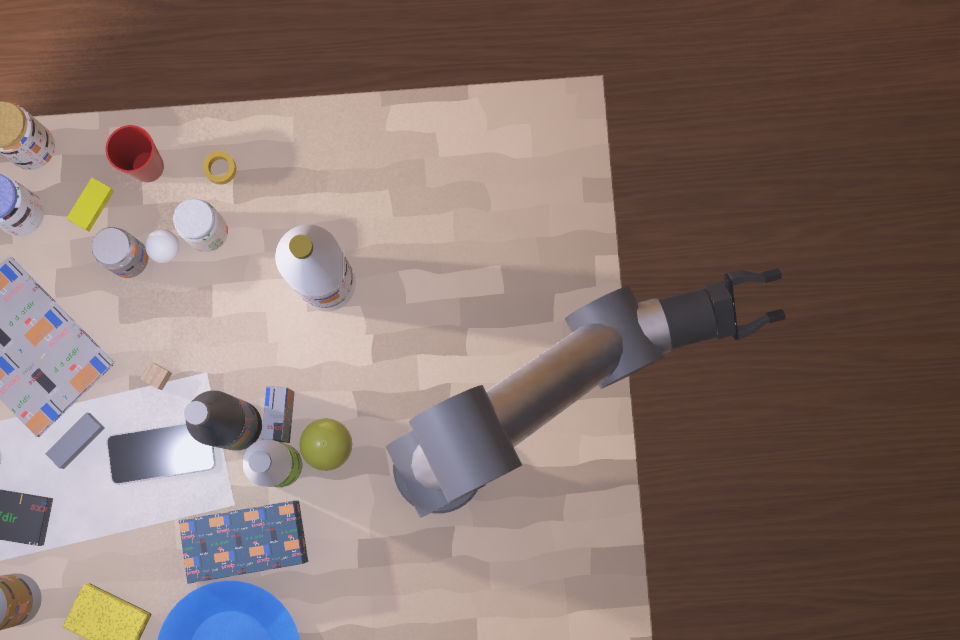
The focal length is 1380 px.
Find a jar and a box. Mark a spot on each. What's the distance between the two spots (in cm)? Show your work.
Jar: at (200, 225), depth ≈ 201.0 cm
Box: at (243, 541), depth ≈ 199.3 cm
Difference across the image ≈ 46.1 cm
Depth difference = 201.0 - 199.3 = 1.7 cm
Total distance = √(difference across the image² + depth difference²) = √(46.1² + 1.7²) = 46.1 cm
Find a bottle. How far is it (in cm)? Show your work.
Location: (272, 463)
Edges: (272, 440), (272, 486)
Size in the image = 486 - 440 = 46 px
True size ≈ 6.4 cm
Depth = focal length × true size / size in the image = 1380 × 6.4 / 46 = 192.0 cm
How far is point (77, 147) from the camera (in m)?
2.14
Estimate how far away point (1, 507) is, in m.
2.04
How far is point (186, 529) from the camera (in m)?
2.00
